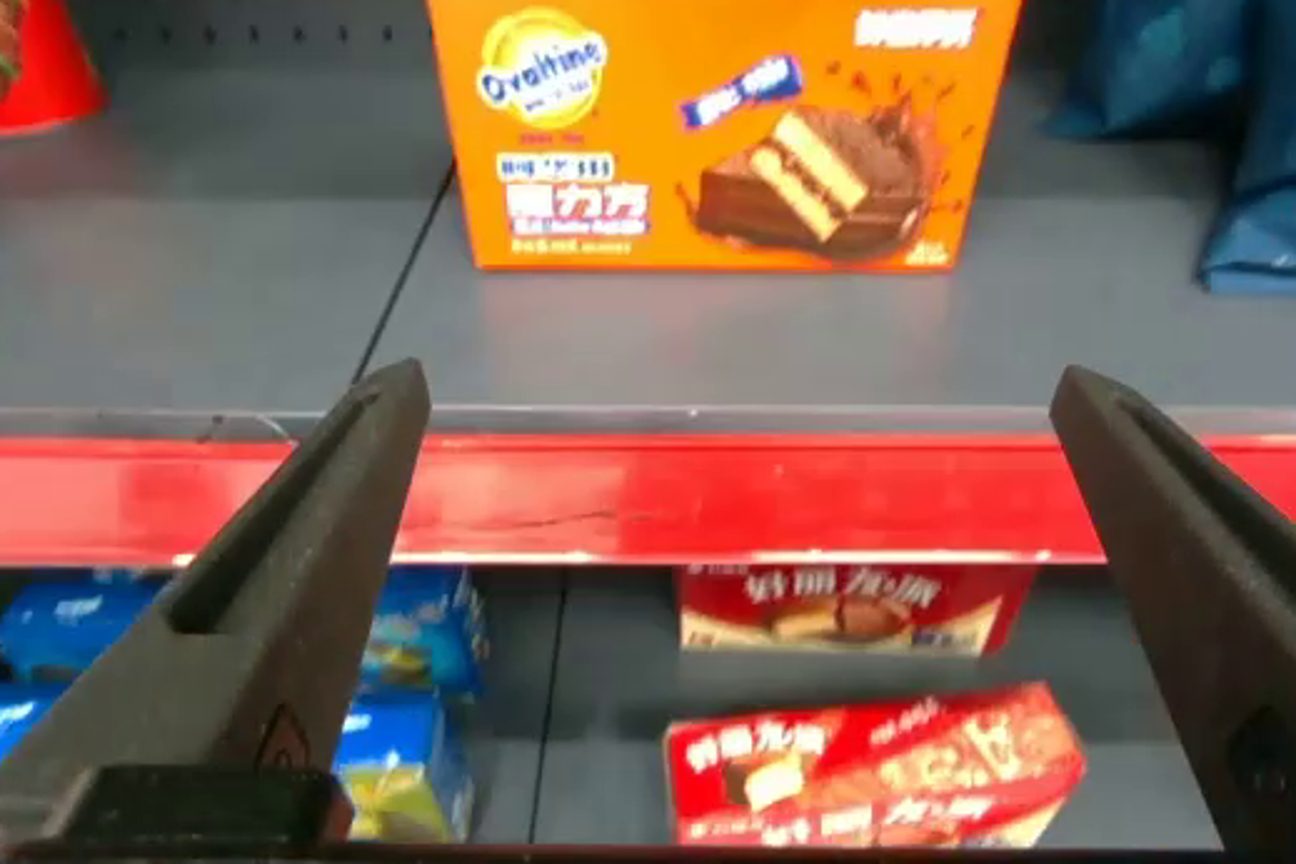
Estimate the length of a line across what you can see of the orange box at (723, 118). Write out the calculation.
True span ≈ 18.3 cm
Endpoints: (448, 118), (990, 118)
Span in pixels = 990 - 448 = 542 px
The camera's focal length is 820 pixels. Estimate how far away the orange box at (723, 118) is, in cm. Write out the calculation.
Distance from the camera = focal length * true span / span in pixels = 820 * 18.3 / 542 = 27.7 cm
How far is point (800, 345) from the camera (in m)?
0.276
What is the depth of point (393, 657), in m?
0.586
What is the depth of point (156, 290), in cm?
29.8
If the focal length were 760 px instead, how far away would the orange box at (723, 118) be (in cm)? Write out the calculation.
Distance from the camera = focal length * true span / span in pixels = 760 * 18.3 / 542 = 25.7 cm
